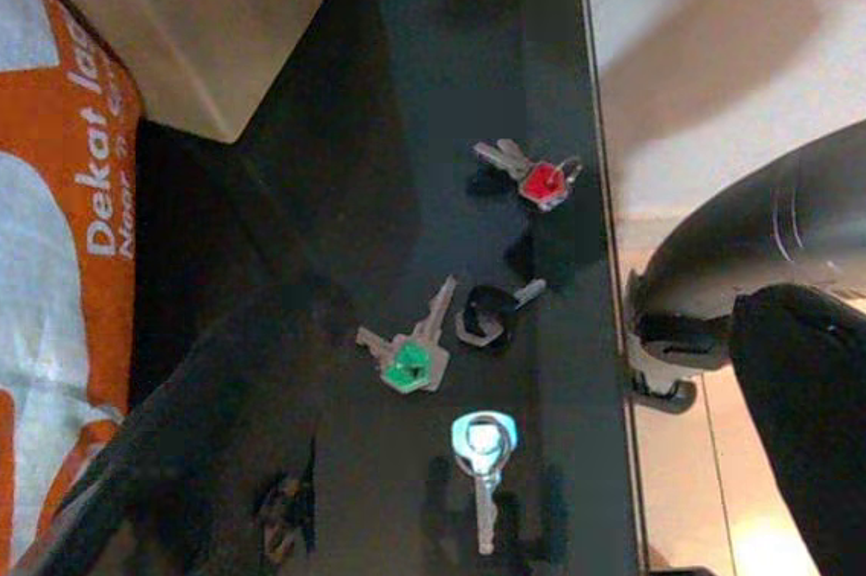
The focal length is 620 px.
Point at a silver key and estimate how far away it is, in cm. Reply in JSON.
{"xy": [485, 435], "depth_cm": 26.0}
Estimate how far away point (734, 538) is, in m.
0.786
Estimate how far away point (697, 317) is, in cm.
50.3
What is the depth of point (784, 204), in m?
0.360
